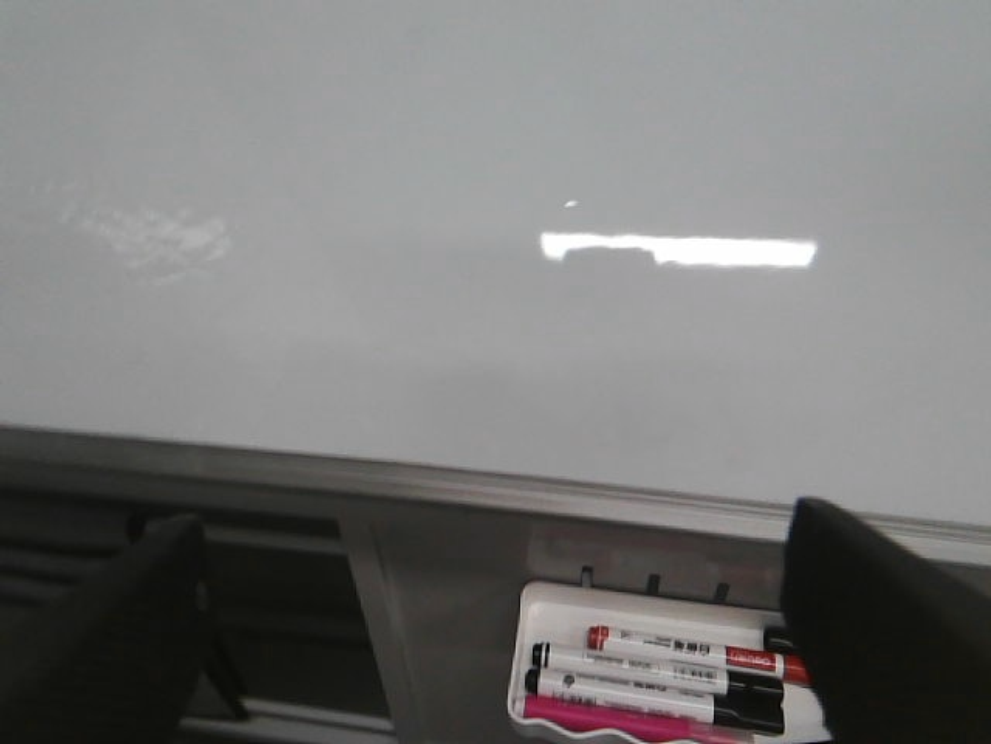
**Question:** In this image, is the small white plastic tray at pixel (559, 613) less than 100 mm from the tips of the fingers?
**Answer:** no

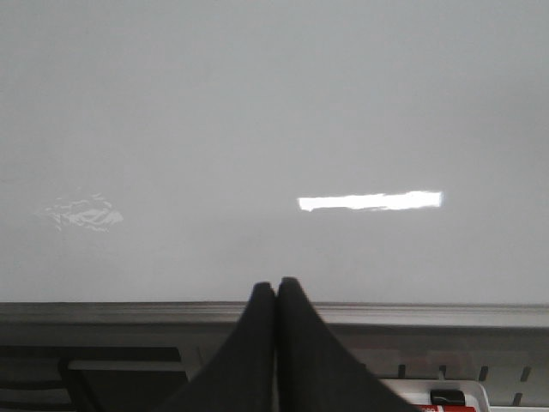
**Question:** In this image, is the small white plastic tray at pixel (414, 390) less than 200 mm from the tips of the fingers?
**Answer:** no

